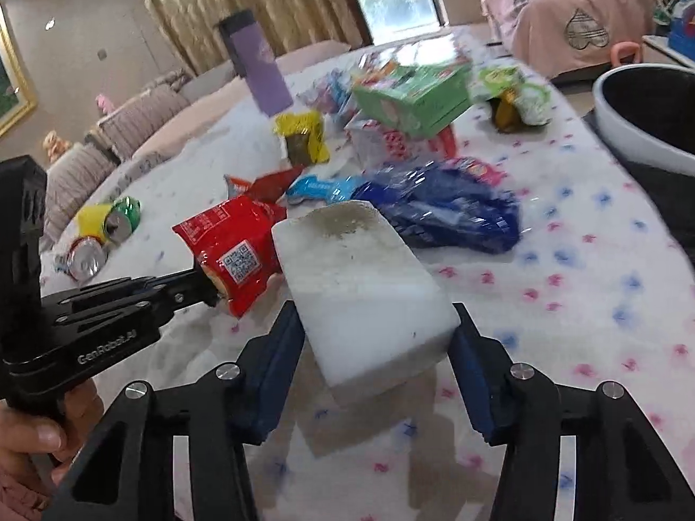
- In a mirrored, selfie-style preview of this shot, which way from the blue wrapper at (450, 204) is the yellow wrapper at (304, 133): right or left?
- Right
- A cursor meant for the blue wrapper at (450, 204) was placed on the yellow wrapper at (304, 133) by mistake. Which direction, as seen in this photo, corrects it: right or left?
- Right
